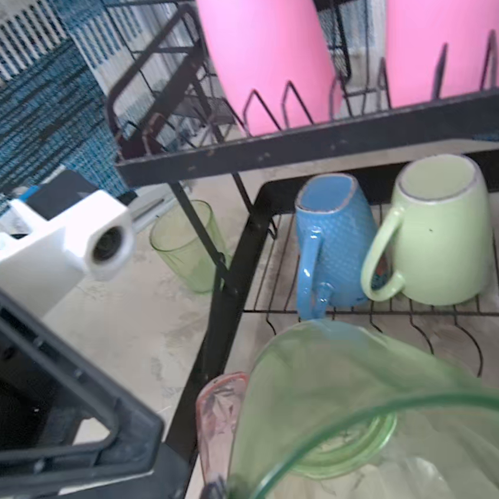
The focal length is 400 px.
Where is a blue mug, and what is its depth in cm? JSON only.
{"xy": [336, 227], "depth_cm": 34.2}
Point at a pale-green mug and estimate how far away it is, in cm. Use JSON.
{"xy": [438, 220], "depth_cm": 30.5}
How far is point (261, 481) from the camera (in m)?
0.08
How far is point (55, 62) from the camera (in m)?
0.68
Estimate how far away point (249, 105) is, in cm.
27.3
